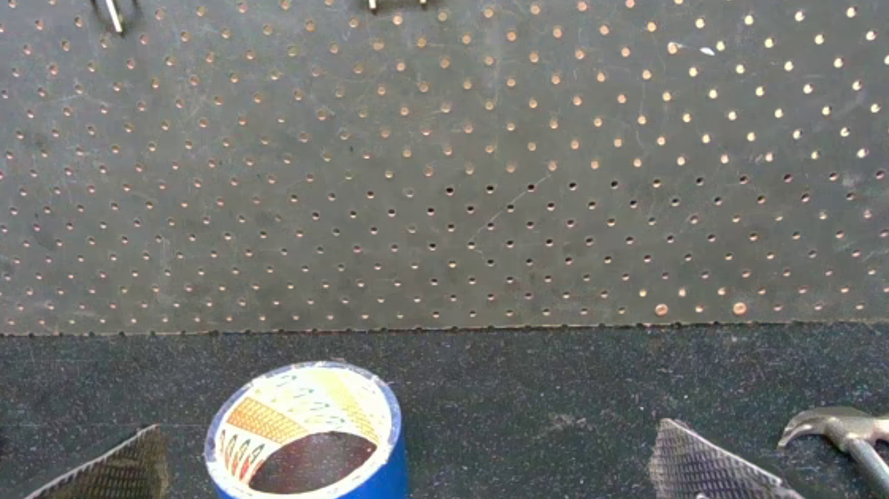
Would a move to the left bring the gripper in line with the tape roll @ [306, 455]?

Yes.

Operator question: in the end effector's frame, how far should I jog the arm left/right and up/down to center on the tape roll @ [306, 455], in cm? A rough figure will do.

It's 6 cm to the left and 15 cm down in the gripper's frame.

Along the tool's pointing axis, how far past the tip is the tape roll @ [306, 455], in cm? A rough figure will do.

I'd say 13 cm.

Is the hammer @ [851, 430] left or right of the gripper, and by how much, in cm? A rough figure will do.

Estimate: 22 cm to the right.

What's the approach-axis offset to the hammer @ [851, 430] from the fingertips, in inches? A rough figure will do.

5 in more.

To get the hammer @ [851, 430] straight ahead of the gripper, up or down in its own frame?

To aim directly at the hammer @ [851, 430], the end effector must shift, in its own frame, down.

